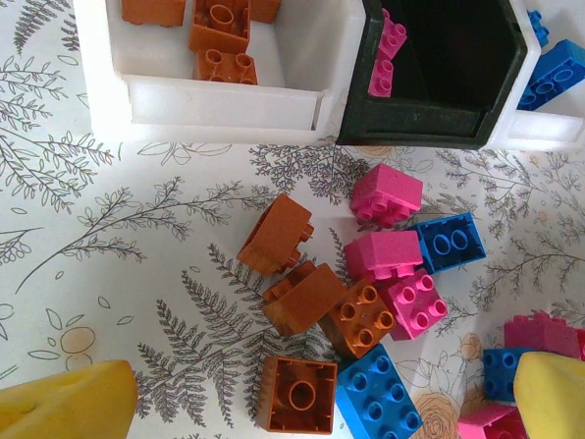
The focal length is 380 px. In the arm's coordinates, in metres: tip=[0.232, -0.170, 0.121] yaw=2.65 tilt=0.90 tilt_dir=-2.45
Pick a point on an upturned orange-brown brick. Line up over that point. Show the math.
Upturned orange-brown brick: pixel (297, 396)
Spot straight below the gripper: (228, 377)
Gap right in the image ≈ 0.028 m
Gap up in the image ≈ -0.009 m
Image right, in the arm's axes = (cos(yaw), sin(yaw)) = (cos(2.65), sin(2.65)) = (-0.882, 0.472)
Image up, in the arm's axes = (-sin(yaw), cos(yaw)) = (-0.472, -0.882)
Move = gap right × image right + gap up × image up = 0.028 × (-0.882, 0.472) + (-0.009) × (-0.472, -0.882) = (-0.020, 0.021) m
Goal = tip + move = (0.232, -0.170) + (-0.020, 0.021) = (0.212, -0.149) m
Distance to move = √((-0.020)² + 0.021²) = 0.029 m
Lined up to begin with (within 0.02 m)? 0.029 ≥ 0.02, so no
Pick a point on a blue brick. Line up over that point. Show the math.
Blue brick: pixel (381, 401)
Spot straight below the gripper: (228, 377)
Gap right in the image ≈ 0.074 m
Gap up in the image ≈ -0.013 m
Image right, in the arm's axes = (cos(yaw), sin(yaw)) = (cos(2.65), sin(2.65)) = (-0.882, 0.472)
Image up, in the arm's axes = (-sin(yaw), cos(yaw)) = (-0.472, -0.882)
Move = gap right × image right + gap up × image up = 0.074 × (-0.882, 0.472) + (-0.013) × (-0.472, -0.882) = (-0.059, 0.046) m
Goal = tip + move = (0.232, -0.170) + (-0.059, 0.046) = (0.173, -0.124) m
Distance to move = √((-0.059)² + 0.046²) = 0.075 m
Lined up to begin with (within 0.02 m)? 0.075 ≥ 0.02, so no
